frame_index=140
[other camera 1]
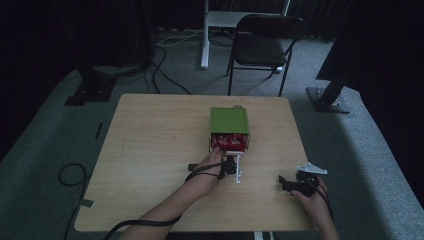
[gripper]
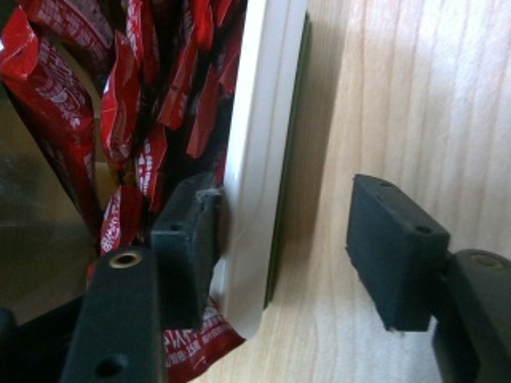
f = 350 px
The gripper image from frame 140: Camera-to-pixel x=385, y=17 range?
13.5 centimeters.
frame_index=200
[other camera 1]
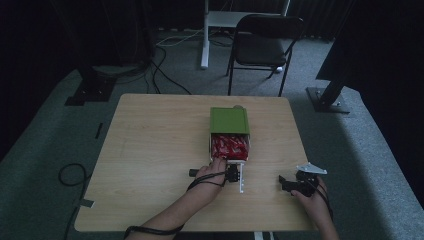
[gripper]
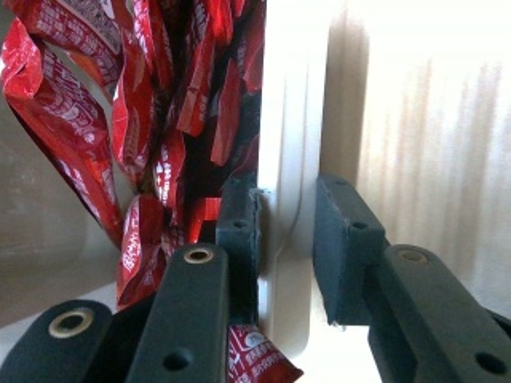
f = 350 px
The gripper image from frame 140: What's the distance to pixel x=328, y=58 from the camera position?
15.5 centimeters.
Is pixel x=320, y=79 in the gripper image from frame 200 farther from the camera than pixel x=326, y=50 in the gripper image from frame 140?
No.
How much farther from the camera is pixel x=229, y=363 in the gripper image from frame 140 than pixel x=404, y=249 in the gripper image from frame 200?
12.8 centimeters.
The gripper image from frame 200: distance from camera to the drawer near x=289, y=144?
9.3 centimeters.
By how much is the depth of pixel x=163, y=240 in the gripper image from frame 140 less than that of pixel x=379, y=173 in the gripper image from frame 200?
6.2 centimeters.
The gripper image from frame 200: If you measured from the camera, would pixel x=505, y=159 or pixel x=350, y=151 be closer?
Pixel x=505, y=159.
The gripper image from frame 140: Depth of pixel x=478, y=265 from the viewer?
6.7 centimeters.
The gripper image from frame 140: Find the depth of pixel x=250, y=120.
8.8 centimeters.
